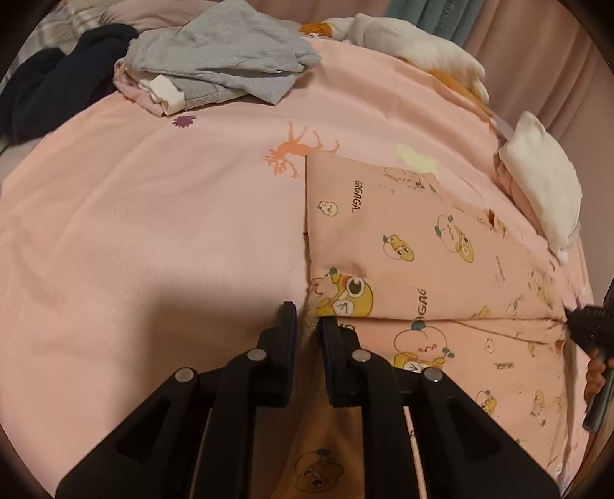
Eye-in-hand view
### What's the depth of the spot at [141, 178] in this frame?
Its depth is about 13.2 cm.

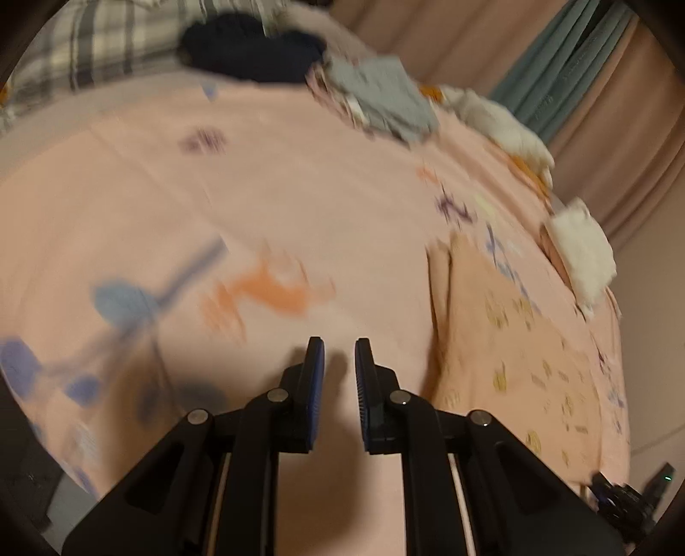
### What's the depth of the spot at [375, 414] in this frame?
Its depth is about 7.4 cm.

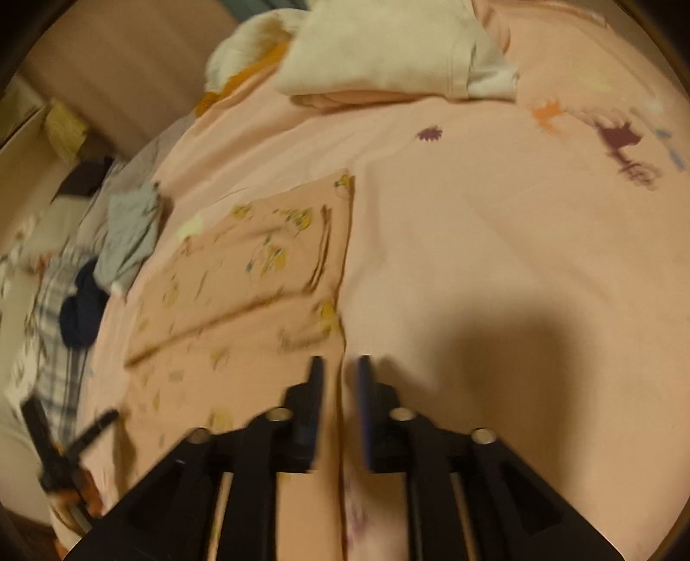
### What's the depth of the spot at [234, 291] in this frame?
Its depth is about 22.5 cm.

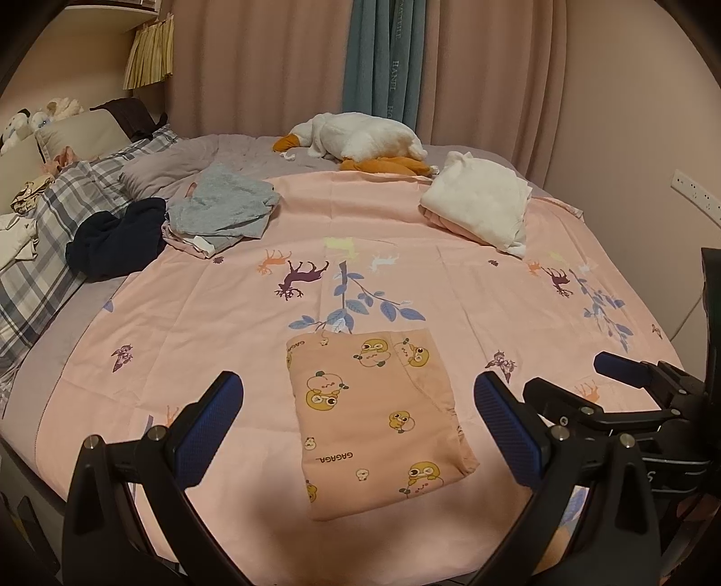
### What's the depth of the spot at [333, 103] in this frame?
Its depth is about 112.9 cm.

